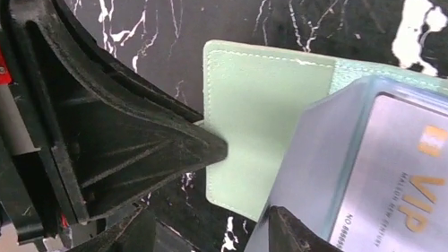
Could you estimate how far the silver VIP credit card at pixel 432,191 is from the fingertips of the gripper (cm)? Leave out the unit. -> 8.9
